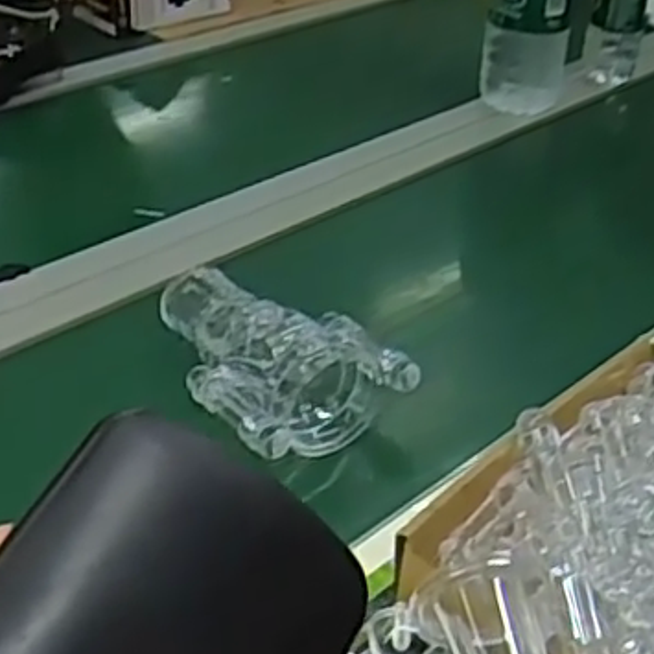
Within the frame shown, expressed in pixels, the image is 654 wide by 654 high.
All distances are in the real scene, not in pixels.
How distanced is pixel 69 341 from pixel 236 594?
0.646 m

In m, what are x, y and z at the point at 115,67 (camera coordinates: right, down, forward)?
(-0.250, -0.307, 1.292)

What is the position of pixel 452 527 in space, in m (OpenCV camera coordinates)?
(0.069, 0.110, 0.592)

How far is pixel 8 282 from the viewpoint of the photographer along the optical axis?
0.860 m

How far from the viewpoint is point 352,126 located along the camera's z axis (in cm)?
174.2

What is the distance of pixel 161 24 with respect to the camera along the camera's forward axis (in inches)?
53.95

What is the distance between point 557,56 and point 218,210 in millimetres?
459

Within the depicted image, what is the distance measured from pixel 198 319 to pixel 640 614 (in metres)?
0.382

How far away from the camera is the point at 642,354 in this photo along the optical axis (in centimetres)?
72.6

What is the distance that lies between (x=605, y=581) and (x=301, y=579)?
1.319 ft

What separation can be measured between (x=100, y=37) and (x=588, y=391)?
2.836ft

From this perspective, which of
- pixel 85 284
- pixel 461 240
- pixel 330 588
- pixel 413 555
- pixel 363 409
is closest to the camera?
pixel 330 588

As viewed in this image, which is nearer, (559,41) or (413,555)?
(413,555)

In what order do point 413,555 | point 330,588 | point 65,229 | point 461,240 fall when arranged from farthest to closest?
1. point 65,229
2. point 461,240
3. point 413,555
4. point 330,588

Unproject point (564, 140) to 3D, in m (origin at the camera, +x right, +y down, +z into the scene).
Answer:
(0.263, -0.206, 1.184)

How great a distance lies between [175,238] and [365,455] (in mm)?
285

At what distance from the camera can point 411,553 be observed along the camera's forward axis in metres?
0.565

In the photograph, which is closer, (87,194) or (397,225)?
(397,225)

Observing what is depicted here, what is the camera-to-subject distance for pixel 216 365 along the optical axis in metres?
0.728

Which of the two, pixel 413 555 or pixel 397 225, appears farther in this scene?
pixel 397 225

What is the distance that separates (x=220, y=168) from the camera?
1.741 metres

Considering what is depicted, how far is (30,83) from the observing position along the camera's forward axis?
3.933 feet

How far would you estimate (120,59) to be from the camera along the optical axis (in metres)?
1.336
